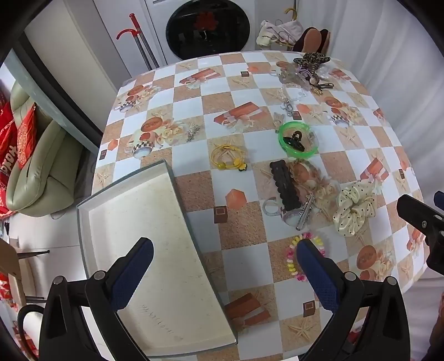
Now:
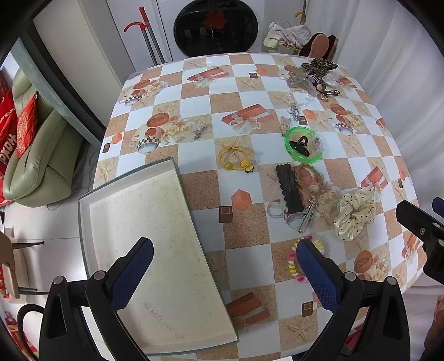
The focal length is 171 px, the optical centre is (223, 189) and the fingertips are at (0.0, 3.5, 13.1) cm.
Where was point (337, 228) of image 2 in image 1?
[337, 224]
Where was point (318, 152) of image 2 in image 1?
[313, 147]
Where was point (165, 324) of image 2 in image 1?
[164, 327]
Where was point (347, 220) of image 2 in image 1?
[347, 215]
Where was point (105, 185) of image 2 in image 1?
[102, 191]
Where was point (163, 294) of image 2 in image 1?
[160, 297]
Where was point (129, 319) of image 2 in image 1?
[129, 321]
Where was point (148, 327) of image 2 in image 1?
[147, 330]
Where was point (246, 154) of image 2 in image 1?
[239, 152]
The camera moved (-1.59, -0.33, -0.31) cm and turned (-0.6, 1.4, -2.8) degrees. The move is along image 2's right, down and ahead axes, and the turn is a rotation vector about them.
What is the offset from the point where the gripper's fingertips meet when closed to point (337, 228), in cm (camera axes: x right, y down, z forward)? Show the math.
In image 1: (337, 224)
Lens distortion: too large to triangulate
Depth by eye: about 22.2 cm
Right of the camera: about 17.9 cm
Down from the camera: about 6.1 cm
Offset = (right, down, depth) - fingertips = (17.9, 6.1, 22.2) - (0.0, 3.5, 13.1) = (17.9, 2.6, 9.1) cm
Between the fingers? no
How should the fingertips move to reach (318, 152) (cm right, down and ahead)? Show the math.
In image 1: (313, 147)
Lens distortion: too large to triangulate
Depth by eye: about 27.5 cm
Right of the camera: about 17.3 cm
Down from the camera: about -6.8 cm
Offset = (right, down, depth) - fingertips = (17.3, -6.8, 27.5) - (0.0, 3.5, 13.1) = (17.3, -10.3, 14.4) cm
Between the fingers? no
